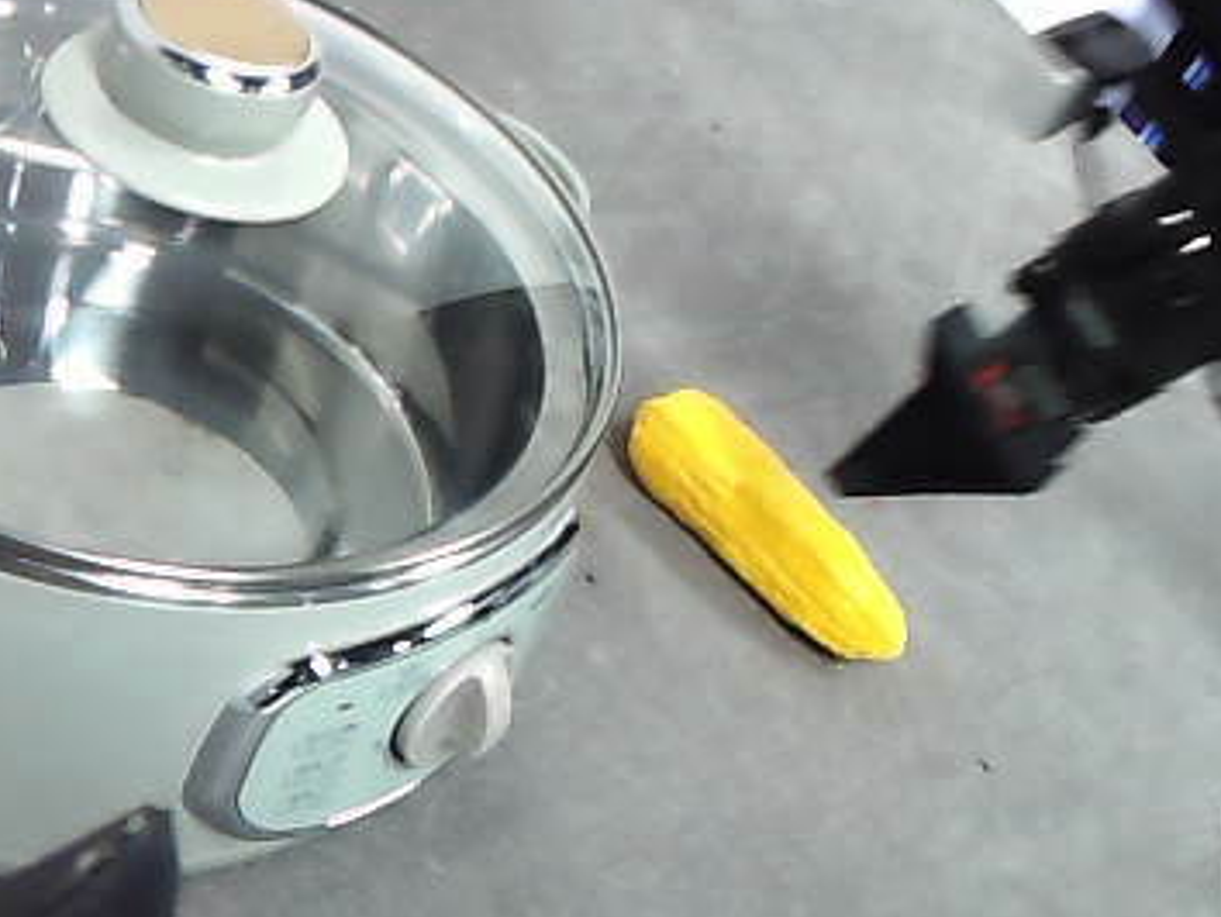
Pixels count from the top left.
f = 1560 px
Horizontal move in the image needed to bring the lid @ (94, 260) to the corn @ (767, 518): right.
Since the pot @ (60, 598) won't move, the corn @ (767, 518) must go to the left in the image to meet it.
Along the image's vertical axis, the corn @ (767, 518) is displaced from the lid @ (94, 260) in this direction: down.
In terms of distance from the viewer, the corn @ (767, 518) is, compared with the pot @ (60, 598), farther.
Along the camera's depth axis, the lid @ (94, 260) relative to the pot @ (60, 598) is farther.
Considering only the image's vertical axis, the way the lid @ (94, 260) lies from the pot @ (60, 598) is up.
